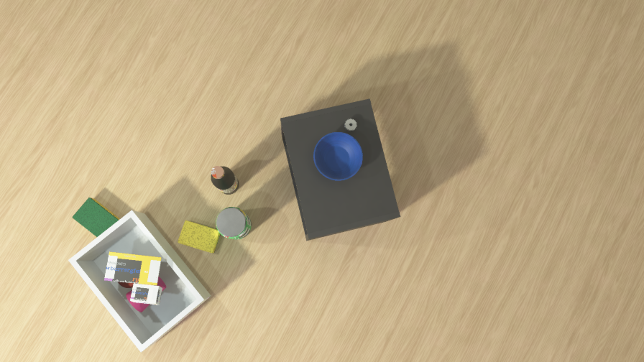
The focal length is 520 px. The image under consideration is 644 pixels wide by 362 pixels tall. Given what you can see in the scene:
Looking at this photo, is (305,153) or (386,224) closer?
(305,153)

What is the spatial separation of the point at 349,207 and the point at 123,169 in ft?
2.205

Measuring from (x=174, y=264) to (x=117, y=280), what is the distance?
0.140 m

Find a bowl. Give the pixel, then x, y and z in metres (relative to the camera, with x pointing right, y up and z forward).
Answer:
(338, 156), at (0.041, 0.062, 1.308)

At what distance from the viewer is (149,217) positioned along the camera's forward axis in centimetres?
147.0

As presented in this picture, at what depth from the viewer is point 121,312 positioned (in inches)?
52.95

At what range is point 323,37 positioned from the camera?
61.98 inches

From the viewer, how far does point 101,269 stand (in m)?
1.440

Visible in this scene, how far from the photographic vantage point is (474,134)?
1.560 m

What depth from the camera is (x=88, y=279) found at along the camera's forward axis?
1322mm

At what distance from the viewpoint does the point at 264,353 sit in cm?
143.8

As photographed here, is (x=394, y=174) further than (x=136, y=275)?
Yes

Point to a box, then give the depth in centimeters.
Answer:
(146, 294), 129.0 centimeters

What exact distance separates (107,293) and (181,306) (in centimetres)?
19.7

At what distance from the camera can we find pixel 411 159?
5.046 ft

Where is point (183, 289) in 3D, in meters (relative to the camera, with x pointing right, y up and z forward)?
(-0.385, -0.303, 1.445)

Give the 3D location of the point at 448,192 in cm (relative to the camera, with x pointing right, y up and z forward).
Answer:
(37.2, -3.3, 153.1)

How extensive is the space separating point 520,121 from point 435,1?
1.489 feet

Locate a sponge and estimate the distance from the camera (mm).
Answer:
(199, 236), 1438 mm

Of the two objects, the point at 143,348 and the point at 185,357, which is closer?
the point at 143,348
